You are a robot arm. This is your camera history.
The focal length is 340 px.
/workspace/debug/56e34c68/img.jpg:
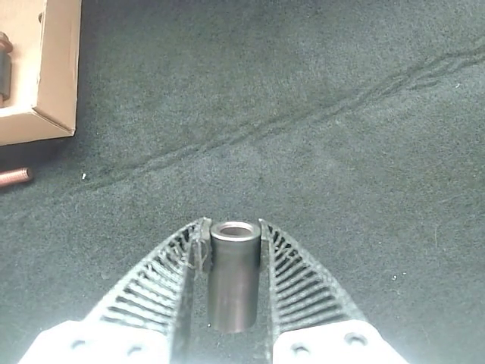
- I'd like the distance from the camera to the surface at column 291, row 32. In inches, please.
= 9.4
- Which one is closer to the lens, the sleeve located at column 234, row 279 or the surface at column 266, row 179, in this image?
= sleeve located at column 234, row 279
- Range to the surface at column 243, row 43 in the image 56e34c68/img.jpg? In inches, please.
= 9.7
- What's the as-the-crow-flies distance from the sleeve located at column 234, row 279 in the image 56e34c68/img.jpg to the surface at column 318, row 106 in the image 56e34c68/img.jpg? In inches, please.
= 5.5
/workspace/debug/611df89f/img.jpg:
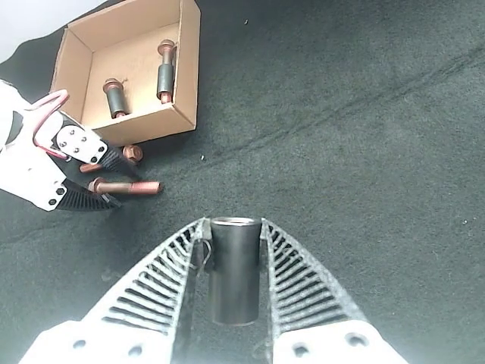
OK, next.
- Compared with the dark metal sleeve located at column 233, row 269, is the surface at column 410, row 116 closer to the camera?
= Nope
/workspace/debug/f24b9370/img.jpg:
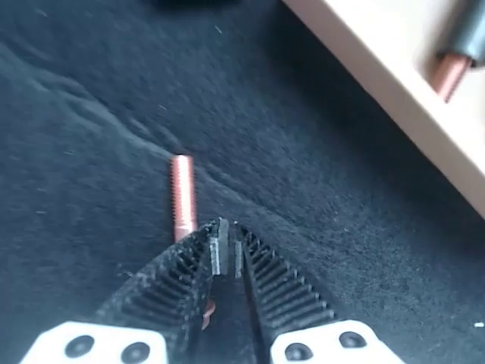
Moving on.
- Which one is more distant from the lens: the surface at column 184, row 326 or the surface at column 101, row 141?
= surface at column 101, row 141
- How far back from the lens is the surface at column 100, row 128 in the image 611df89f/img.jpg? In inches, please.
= 12.5
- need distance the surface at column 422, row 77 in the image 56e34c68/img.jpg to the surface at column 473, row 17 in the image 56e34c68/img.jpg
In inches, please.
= 2.0
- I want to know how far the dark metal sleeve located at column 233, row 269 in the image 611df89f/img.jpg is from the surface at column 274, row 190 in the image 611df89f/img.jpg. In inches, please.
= 6.2
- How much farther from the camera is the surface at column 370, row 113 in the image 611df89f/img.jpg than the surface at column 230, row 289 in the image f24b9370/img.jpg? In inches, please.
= 4.3
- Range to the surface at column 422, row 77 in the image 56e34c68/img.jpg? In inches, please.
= 8.3
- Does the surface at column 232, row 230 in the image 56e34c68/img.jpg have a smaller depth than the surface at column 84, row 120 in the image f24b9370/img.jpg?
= Yep
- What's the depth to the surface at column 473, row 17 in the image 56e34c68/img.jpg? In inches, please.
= 8.4
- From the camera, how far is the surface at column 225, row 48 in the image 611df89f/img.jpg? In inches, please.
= 14.2
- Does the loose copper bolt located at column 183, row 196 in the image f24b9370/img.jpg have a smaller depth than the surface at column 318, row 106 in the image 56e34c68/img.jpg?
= Yep
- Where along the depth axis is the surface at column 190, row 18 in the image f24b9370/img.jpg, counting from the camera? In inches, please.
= 5.5
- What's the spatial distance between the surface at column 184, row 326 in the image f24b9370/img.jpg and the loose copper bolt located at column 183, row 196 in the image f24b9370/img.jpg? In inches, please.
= 2.8
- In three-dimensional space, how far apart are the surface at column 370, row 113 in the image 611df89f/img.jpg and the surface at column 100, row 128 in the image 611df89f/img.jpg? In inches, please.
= 9.3
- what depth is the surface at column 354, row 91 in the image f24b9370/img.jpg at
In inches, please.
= 5.6
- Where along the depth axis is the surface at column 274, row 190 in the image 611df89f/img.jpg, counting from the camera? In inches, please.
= 11.0
